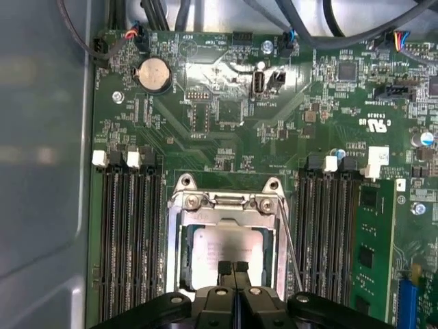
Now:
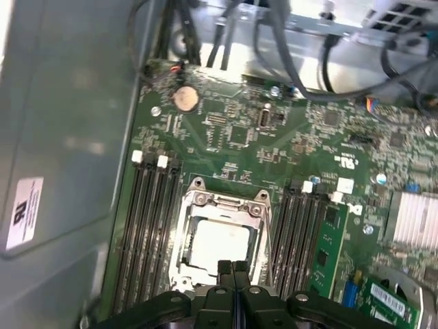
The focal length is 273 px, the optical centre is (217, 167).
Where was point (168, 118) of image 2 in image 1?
[136, 103]
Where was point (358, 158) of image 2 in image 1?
[390, 117]
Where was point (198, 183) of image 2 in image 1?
[187, 181]
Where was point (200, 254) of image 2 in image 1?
[203, 273]
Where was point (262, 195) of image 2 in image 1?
[272, 185]
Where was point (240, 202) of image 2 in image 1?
[244, 198]
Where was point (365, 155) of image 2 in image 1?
[399, 112]
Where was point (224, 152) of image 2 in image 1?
[214, 136]
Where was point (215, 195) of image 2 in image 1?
[211, 194]
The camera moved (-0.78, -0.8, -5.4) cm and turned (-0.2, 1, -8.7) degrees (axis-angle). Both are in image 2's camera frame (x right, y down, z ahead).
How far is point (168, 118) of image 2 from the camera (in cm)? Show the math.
Same point in image 1: (136, 103)
Lens distortion: small
Corrected for the turn = (136, 103) rotated by (0.2, -1, 8.7) degrees = (142, 90)
Parallax in y = 90 - 118 = -28 px
Pixels from centre = 90 - 167 = -77 px
Depth = (focal length * move down - pixels from centre * move ahead) / parallax = (273 * (-0.8) - (-77) * (-5.4)) / (-28) = (-218.4 - 415.8) / (-28) = -634.2 / (-28) = 22.7 cm
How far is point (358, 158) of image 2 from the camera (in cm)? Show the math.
Same point in image 1: (390, 117)
Lens distortion: small
Corrected for the turn = (390, 117) rotated by (0.2, -1, 8.7) degrees = (389, 143)
Parallax in x = 389 - 358 = 31 px
Pixels from centre = 389 - 217 = 172 px
Depth = (focal length * move right - pixels from centre * move ahead) / parallax = (273 * (-0.78) - 172 * (-5.4)) / 31 = (-212.94 - (-928.8)) / 31 = 715.86 / 31 = 23.1 cm
